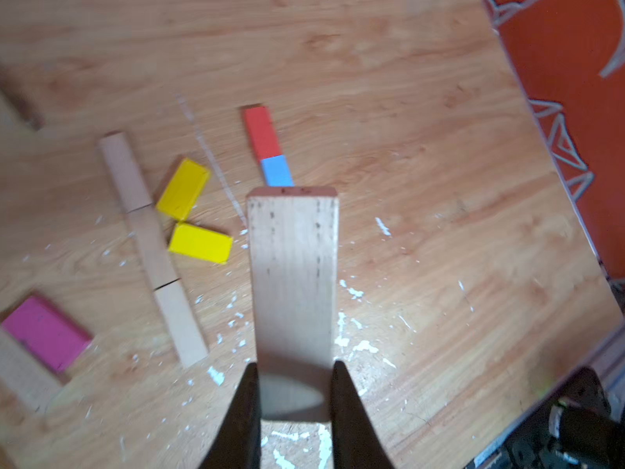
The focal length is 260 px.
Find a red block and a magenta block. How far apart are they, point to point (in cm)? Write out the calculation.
Red block: pixel (256, 116), depth ≈ 31.5 cm
Magenta block: pixel (42, 329), depth ≈ 22.7 cm
Gap in the image plane ≈ 26.8 cm
Depth gap = 31.5 - 22.7 = 8.8 cm
Straight-line distance = √(gap in the image plane² + depth gap²) = √(26.8² + 8.8²) = 28.2 cm
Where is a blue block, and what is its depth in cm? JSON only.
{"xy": [277, 174], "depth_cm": 30.6}
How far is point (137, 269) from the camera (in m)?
0.264
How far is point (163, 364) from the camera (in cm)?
25.7
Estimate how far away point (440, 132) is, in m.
0.404
